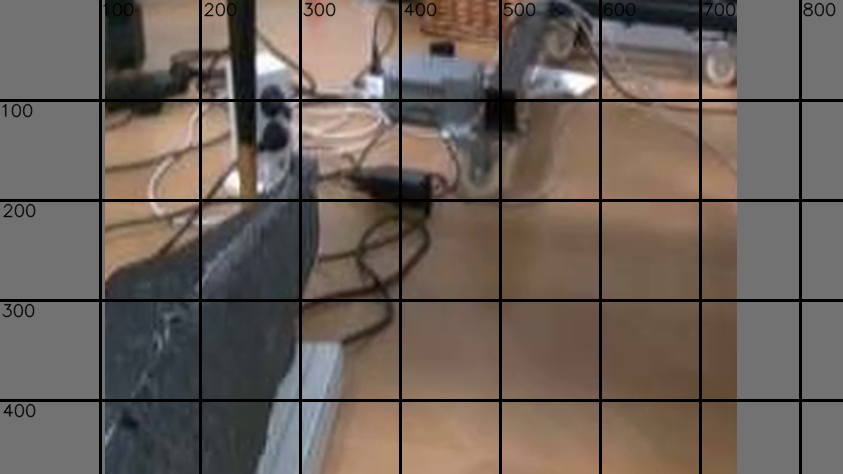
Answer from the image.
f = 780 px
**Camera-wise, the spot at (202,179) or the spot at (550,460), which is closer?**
spot at (550,460)

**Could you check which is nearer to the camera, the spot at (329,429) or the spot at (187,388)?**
spot at (187,388)

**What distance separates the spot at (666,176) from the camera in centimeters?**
135.9

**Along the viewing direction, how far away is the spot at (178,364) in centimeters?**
7.8

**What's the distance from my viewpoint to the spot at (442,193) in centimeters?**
129.5

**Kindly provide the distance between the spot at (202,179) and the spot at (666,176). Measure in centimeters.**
79.5

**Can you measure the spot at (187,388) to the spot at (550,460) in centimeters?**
73.0

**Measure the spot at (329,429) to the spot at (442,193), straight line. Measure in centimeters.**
55.1

